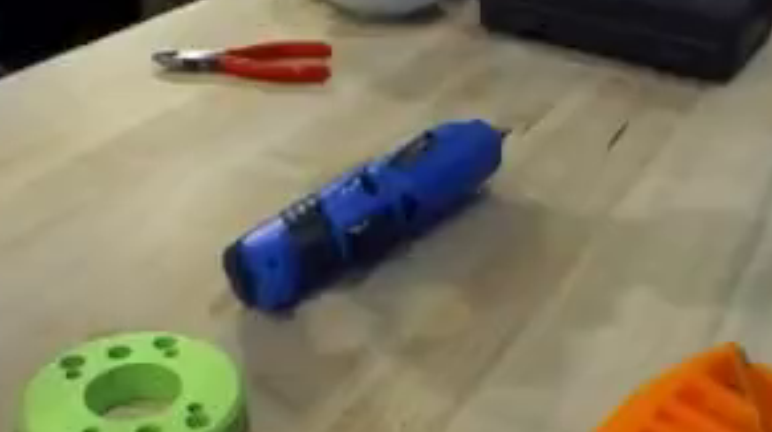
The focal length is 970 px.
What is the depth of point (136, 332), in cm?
46.4
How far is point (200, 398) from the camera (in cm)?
39.9
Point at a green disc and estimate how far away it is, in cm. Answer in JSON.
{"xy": [131, 401], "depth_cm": 41.8}
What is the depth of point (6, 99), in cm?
67.3
